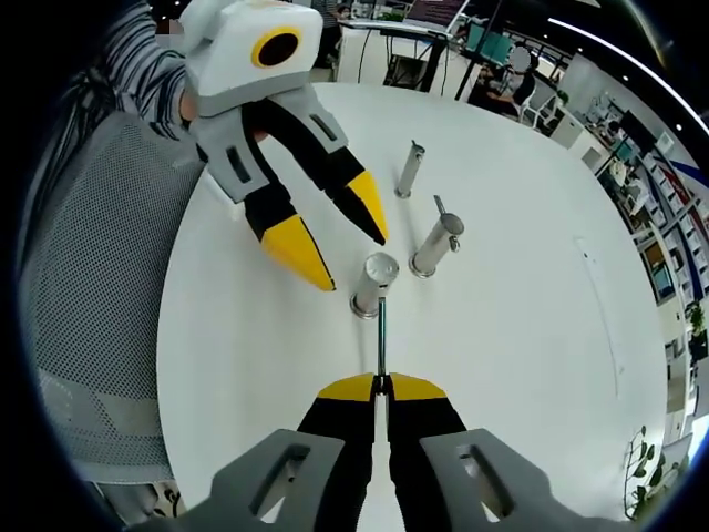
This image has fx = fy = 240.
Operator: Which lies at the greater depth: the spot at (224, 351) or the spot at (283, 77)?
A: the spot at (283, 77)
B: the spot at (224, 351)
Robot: B
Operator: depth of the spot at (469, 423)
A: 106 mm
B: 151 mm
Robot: B
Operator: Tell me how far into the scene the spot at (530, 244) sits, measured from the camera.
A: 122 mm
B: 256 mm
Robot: B
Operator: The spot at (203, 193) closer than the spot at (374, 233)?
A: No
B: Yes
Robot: A
